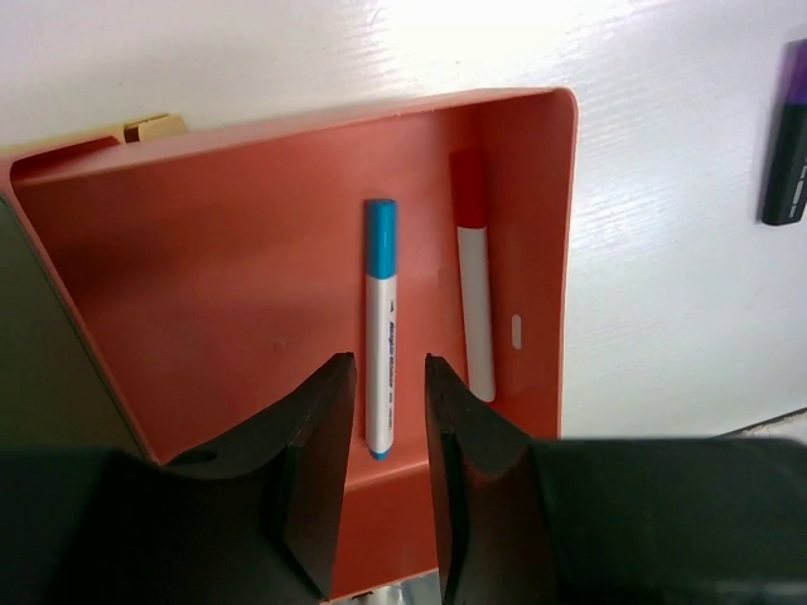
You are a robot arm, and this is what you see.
Input: Is the purple highlighter at 786,195 less than 500 millimetres away from the gripper tips or not?
A: Yes
B: No
Output: A: Yes
